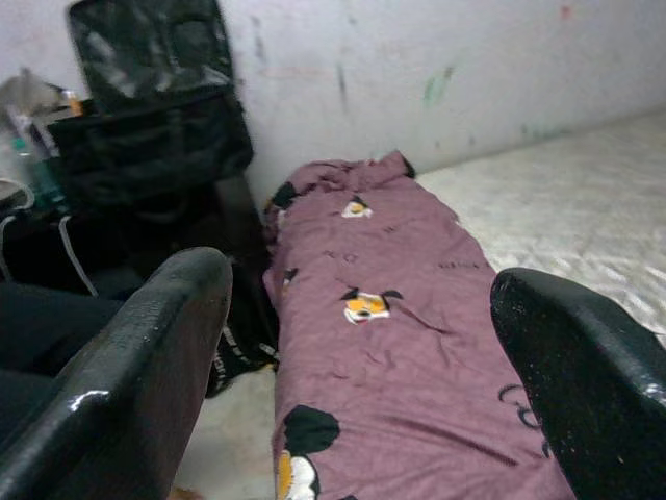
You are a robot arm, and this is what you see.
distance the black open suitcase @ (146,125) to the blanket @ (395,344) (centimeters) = 72.8
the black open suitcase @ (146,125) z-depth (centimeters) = 94.6
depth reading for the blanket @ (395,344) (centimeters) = 67.5
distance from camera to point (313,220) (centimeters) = 118.0
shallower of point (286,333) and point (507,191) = point (286,333)
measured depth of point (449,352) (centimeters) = 62.7
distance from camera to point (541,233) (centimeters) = 91.0
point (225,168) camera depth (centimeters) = 102.8
